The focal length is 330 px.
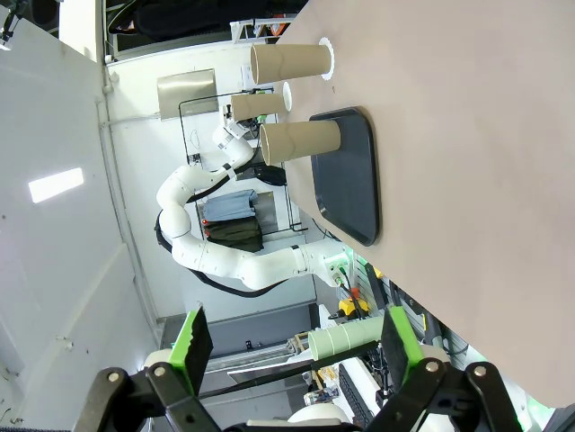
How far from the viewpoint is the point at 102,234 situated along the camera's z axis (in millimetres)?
3307

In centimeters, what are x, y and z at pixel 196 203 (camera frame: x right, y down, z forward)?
(-127.9, -27.6, 423.7)

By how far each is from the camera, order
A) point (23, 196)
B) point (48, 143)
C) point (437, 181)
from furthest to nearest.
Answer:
1. point (48, 143)
2. point (23, 196)
3. point (437, 181)

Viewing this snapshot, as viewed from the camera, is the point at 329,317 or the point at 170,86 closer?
the point at 329,317

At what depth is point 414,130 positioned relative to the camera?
41.0cm

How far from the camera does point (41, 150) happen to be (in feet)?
6.691

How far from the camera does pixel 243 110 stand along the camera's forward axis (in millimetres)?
973

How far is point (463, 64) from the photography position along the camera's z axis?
286mm

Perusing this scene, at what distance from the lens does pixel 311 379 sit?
3.048 metres

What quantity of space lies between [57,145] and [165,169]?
1743 mm

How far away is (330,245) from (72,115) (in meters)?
2.932

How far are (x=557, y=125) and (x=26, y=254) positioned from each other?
2.668m

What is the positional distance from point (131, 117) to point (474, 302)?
4272 mm

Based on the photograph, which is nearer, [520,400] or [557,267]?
[557,267]

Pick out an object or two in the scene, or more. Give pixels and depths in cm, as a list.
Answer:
- table [467,180]: 33.1 cm

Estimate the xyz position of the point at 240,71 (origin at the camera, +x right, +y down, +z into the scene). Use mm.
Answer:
(-668, -1982, 3882)

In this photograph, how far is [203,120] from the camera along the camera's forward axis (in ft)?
12.961

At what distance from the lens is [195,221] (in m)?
4.313
